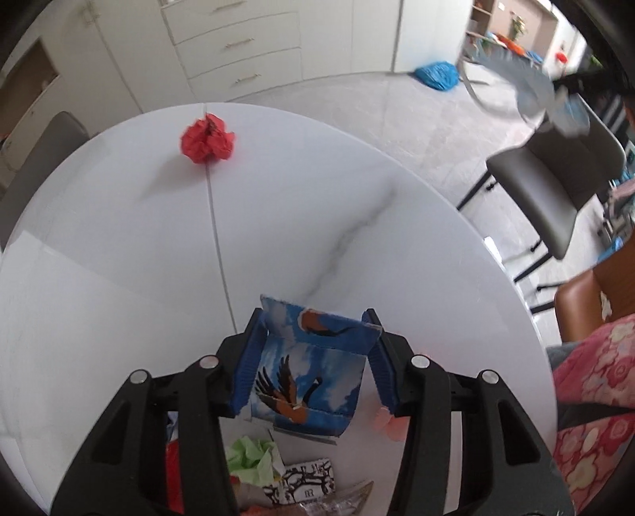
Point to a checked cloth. No checked cloth visible
Depth check: which is nearer the camera, the surface at (x=191, y=256) or the surface at (x=160, y=337)? The surface at (x=160, y=337)
What depth would a depth sensor at the camera report for the bird-printed carton? 107 millimeters
How far from the surface at (x=339, y=179) is the surface at (x=369, y=212)? 42 millimeters
